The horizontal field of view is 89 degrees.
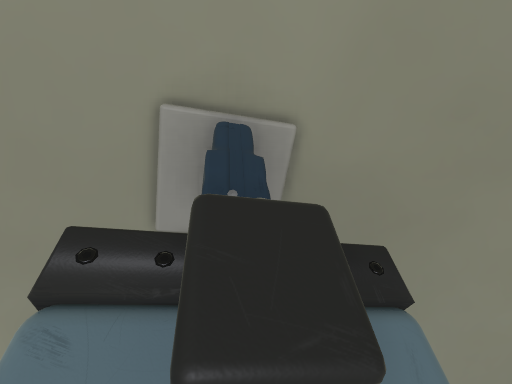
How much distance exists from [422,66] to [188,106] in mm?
158

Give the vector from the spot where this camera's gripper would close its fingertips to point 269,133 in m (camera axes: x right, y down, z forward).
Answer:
(0.024, -0.009, 0.013)

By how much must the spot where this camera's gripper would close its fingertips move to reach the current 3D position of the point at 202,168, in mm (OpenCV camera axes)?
(-20, 13, 15)

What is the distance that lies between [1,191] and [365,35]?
0.248m

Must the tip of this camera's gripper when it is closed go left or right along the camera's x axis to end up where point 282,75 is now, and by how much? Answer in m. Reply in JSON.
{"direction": "right", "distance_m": 0.032}

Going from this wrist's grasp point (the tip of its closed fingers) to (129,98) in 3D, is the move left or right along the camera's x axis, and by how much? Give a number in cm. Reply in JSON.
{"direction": "left", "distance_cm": 6.0}

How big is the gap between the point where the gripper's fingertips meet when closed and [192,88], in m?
0.042

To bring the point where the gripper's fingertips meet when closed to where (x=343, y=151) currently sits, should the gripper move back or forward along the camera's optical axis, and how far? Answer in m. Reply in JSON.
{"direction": "forward", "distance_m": 0.036}

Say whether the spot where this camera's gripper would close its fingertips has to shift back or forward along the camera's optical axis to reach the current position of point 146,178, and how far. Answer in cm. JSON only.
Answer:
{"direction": "forward", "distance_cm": 2.0}

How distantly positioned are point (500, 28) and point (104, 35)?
0.250m

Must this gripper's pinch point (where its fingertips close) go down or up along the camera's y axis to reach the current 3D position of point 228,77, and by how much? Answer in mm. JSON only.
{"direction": "up", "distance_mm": 41}

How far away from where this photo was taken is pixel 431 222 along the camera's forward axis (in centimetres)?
22.9

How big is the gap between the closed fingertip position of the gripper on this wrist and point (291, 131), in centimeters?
4.2

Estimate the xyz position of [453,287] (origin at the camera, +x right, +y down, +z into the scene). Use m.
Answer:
(0.200, 0.097, 0.266)

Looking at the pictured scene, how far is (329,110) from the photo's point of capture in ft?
0.584

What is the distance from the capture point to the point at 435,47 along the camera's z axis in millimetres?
174

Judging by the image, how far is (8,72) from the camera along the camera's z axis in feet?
0.466

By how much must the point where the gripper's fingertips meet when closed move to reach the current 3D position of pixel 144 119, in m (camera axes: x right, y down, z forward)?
(-0.054, -0.016, 0.007)

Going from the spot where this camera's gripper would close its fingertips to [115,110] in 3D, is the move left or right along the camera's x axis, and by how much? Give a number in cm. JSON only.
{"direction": "left", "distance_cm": 6.9}

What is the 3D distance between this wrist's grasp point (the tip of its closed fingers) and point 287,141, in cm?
4.0
